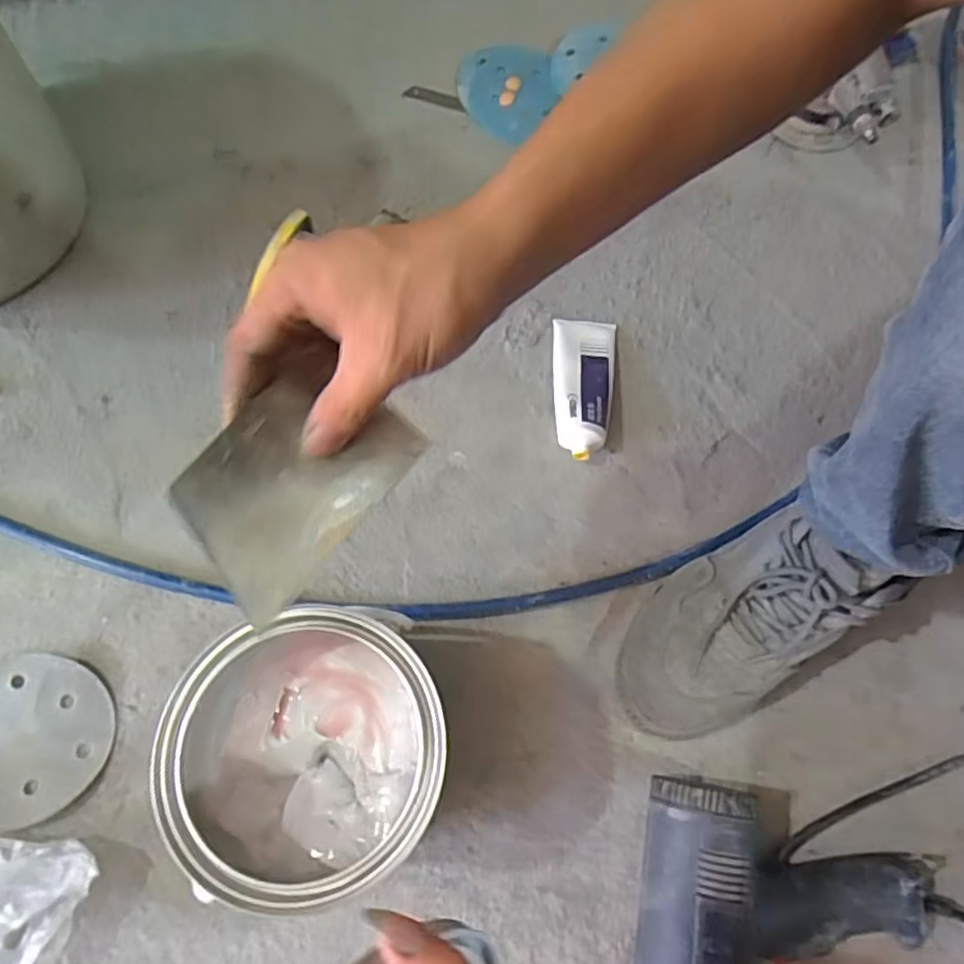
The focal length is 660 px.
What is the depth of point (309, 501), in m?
0.293
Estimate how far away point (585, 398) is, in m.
0.569
